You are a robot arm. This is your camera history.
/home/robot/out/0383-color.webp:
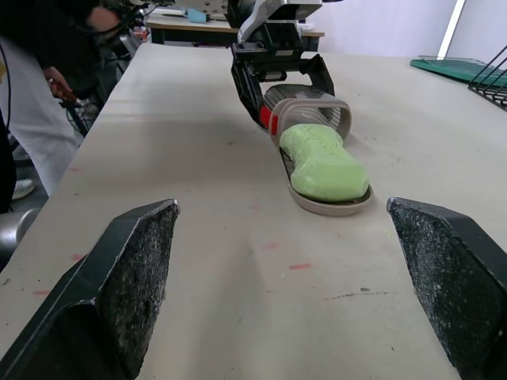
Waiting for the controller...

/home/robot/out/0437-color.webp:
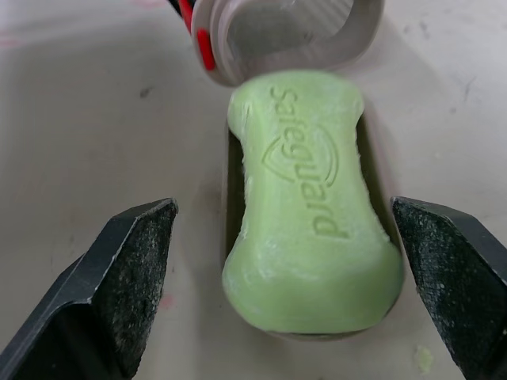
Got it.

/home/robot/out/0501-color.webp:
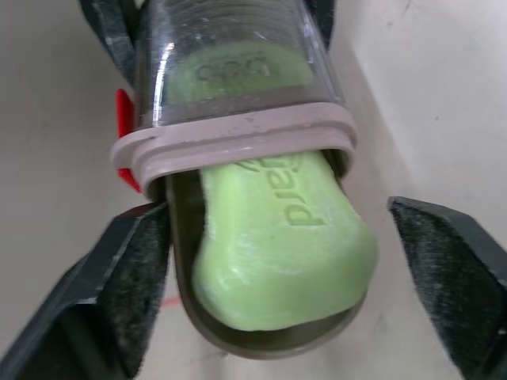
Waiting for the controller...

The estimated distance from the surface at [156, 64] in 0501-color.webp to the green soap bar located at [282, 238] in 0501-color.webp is 6.1 cm.
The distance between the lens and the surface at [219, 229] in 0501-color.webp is 7.5 cm.
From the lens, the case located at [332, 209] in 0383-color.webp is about 18.8 cm away.
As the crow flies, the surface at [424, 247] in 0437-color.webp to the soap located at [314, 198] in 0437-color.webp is 3.2 cm.
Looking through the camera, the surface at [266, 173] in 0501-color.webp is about 7.9 cm away.
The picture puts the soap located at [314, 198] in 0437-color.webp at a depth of 8.3 cm.
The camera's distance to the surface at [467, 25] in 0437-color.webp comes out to 16.0 cm.
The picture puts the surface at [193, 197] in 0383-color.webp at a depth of 19.4 cm.
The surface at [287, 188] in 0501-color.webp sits 7.8 cm from the camera.
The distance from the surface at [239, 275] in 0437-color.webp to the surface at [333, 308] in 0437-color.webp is 2.3 cm.
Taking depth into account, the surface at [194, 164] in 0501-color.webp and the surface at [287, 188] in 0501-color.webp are 2.4 cm apart.
